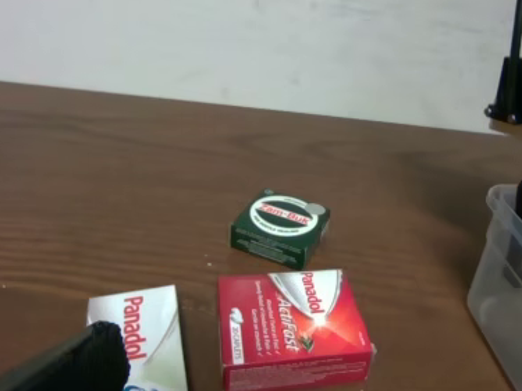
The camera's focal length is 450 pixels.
[INFO] farther one between the red box at [295, 344] and the green box at [277, 230]: green box
[INFO] the red box at [295, 344] est. width (cm): 9
[INFO] width across the green box at [277, 230] (cm): 7
